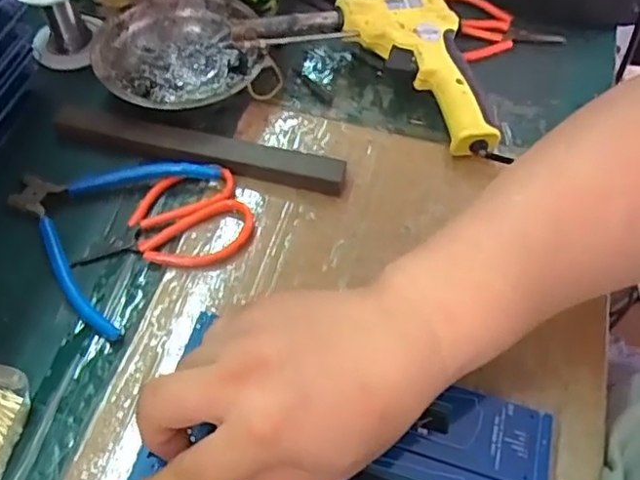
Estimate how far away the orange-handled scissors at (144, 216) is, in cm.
41.0
